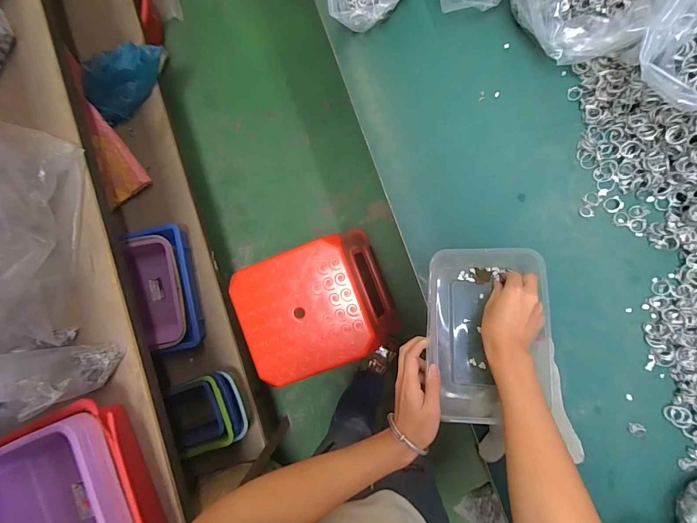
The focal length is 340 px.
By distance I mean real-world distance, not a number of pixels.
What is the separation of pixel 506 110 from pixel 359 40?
0.815 feet

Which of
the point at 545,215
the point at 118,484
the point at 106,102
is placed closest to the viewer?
the point at 545,215

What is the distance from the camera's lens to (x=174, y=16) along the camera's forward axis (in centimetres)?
125.2

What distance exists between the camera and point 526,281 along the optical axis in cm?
43.2

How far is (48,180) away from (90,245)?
14.2 centimetres

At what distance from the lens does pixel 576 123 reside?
0.49 meters

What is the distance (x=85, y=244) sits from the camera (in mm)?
698

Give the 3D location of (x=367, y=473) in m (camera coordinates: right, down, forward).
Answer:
(0.022, 0.245, 0.391)

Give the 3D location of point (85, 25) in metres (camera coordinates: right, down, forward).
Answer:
(-0.825, -0.740, 1.061)

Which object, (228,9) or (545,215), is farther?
(228,9)

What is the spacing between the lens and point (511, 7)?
0.49 m

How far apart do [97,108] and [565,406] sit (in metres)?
1.36

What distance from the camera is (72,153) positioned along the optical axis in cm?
67.1

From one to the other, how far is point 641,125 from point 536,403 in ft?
1.29

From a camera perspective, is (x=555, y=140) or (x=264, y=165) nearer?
(x=555, y=140)

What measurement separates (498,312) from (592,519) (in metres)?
0.20

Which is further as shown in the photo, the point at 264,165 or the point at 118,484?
the point at 264,165

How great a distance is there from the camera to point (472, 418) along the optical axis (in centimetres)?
46.2

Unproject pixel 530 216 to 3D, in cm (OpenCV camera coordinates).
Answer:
(26.8, -6.6, 49.8)

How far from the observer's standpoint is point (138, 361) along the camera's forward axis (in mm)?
690

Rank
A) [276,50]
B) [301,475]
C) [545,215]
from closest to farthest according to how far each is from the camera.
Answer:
[301,475] → [545,215] → [276,50]

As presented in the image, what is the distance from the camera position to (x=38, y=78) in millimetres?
714

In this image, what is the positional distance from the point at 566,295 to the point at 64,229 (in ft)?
3.00
